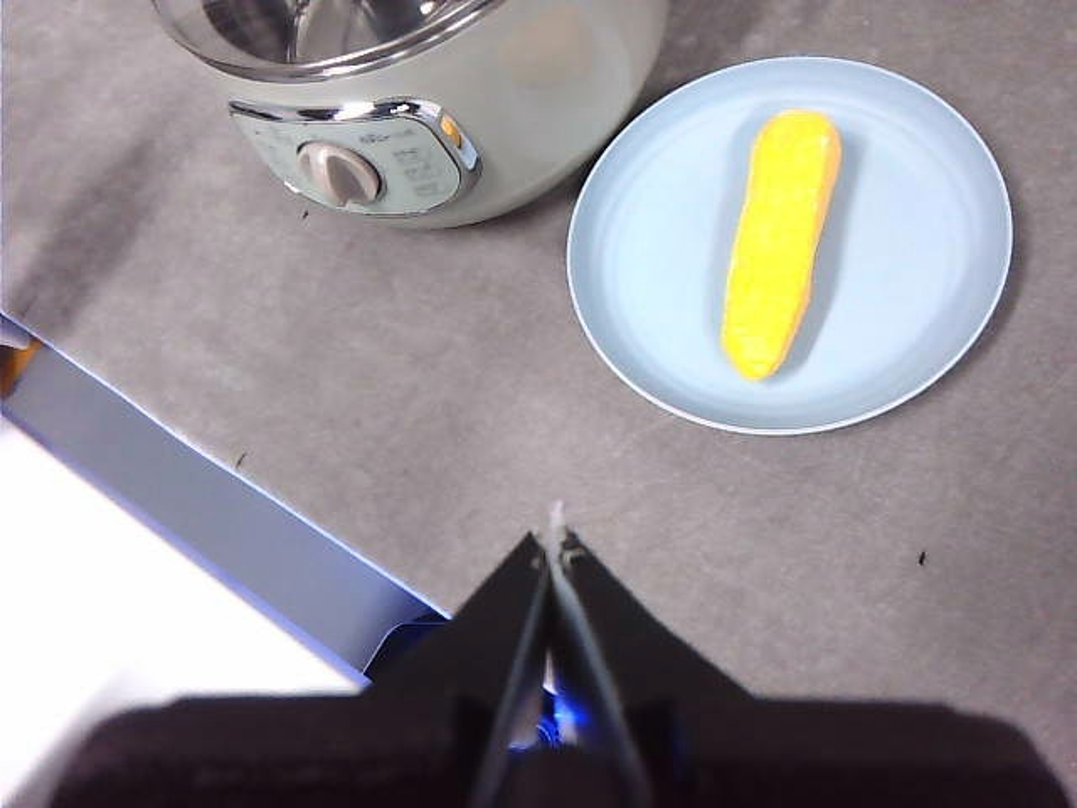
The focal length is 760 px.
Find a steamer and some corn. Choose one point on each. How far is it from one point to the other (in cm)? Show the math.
Steamer: at (423, 100), depth ~ 32.8 cm
Corn: at (779, 239), depth ~ 34.3 cm
Gap across the image ~ 16.8 cm
Depth gap = 34.3 - 32.8 = 1.5 cm
Total distance = sqrt(gap across the image**2 + depth gap**2) = sqrt(16.8**2 + 1.5**2) = 16.9 cm
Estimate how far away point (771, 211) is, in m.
0.348
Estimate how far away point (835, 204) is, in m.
0.377
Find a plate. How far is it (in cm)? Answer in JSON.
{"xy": [928, 236], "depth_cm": 35.9}
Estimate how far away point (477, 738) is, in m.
0.066
